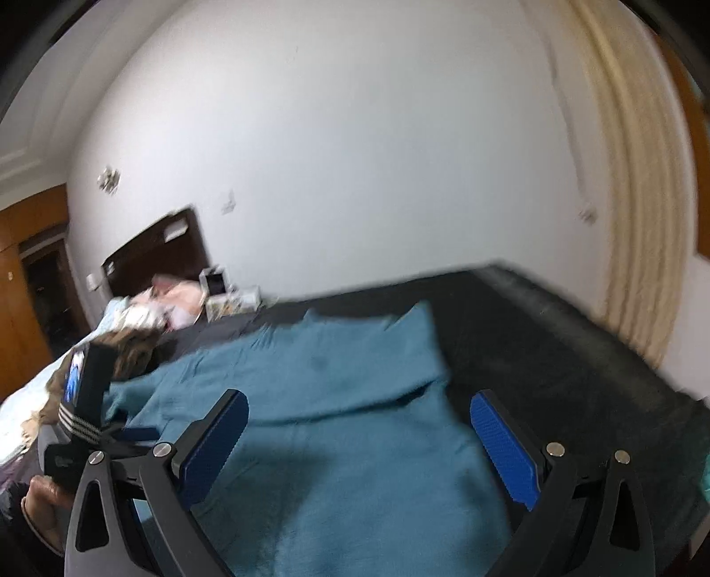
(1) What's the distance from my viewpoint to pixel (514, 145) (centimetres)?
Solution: about 77.3 centimetres
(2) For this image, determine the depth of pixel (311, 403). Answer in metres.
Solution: about 0.299 metres
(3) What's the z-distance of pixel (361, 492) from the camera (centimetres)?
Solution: about 18.7 centimetres
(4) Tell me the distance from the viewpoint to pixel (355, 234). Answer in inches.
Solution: about 42.2 inches
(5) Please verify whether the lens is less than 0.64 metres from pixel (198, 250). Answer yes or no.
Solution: no
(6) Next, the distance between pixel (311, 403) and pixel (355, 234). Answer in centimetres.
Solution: about 87.5 centimetres
